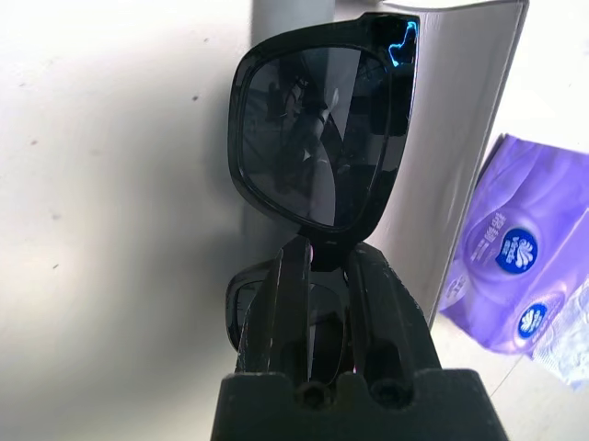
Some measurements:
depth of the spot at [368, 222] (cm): 11
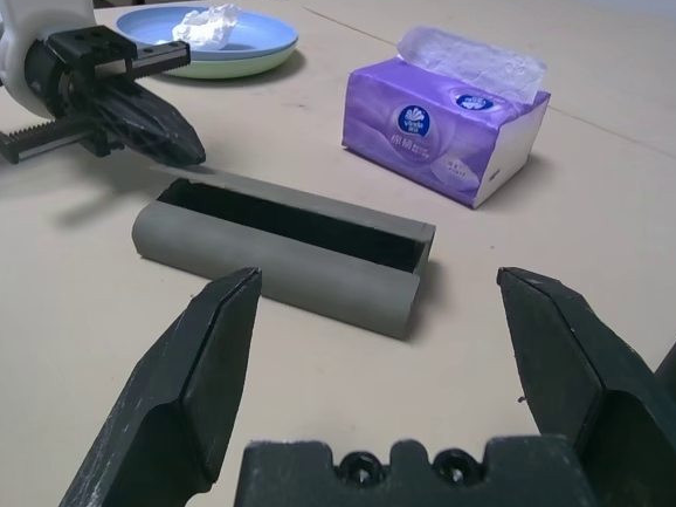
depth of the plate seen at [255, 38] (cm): 55
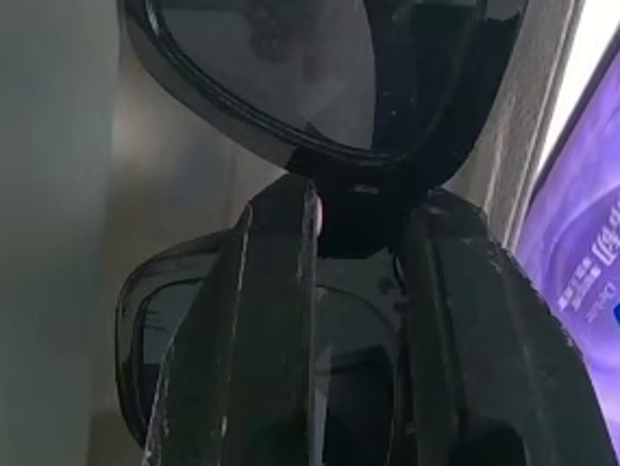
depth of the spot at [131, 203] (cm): 16
